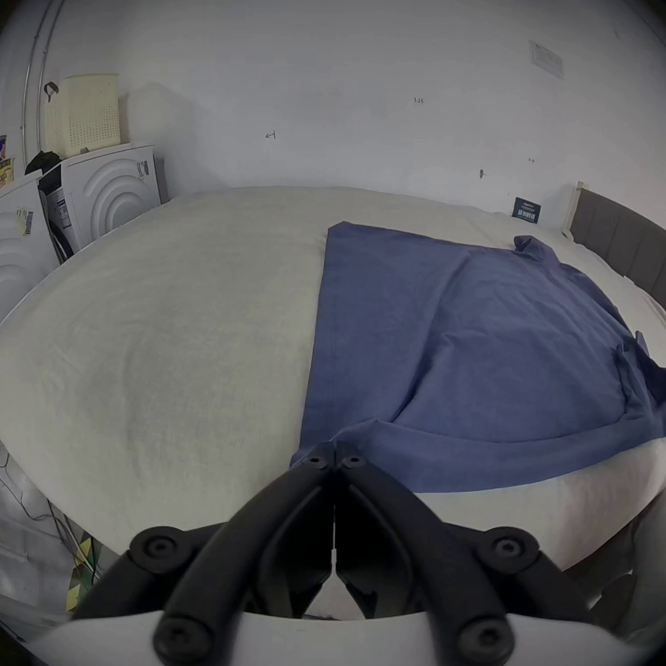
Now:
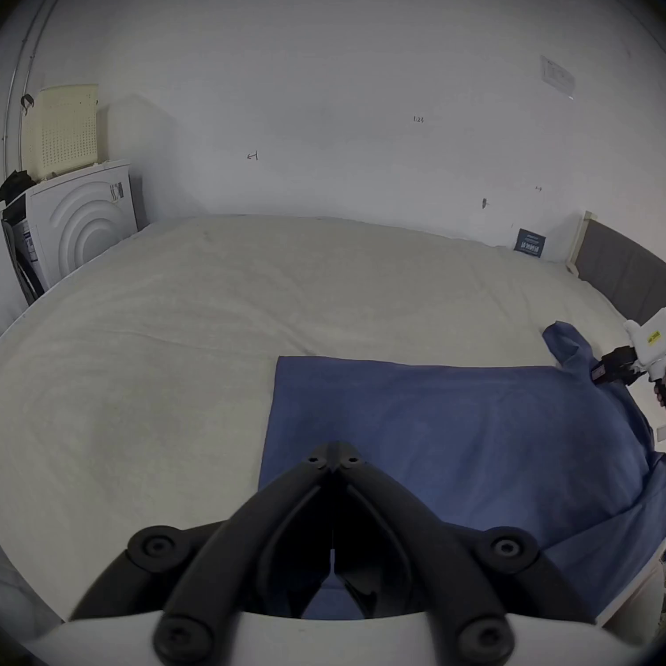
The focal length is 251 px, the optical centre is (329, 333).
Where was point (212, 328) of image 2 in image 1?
[263, 241]
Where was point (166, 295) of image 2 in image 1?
[215, 229]
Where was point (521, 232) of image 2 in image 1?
[518, 200]
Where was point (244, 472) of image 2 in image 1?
[304, 306]
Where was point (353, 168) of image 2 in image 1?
[362, 144]
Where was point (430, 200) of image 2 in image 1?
[432, 171]
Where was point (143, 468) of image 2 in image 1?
[214, 314]
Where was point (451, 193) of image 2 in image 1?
[450, 165]
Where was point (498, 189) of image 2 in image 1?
[493, 161]
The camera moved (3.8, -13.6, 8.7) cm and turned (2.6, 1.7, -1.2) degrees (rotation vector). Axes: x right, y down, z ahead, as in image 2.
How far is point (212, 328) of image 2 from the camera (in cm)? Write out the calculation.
In image 1: (263, 241)
Lens distortion: too large to triangulate
Depth by eye ≈ 32.6 cm
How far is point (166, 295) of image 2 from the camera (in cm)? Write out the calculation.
In image 1: (215, 229)
Lens distortion: too large to triangulate
Depth by eye ≈ 38.2 cm
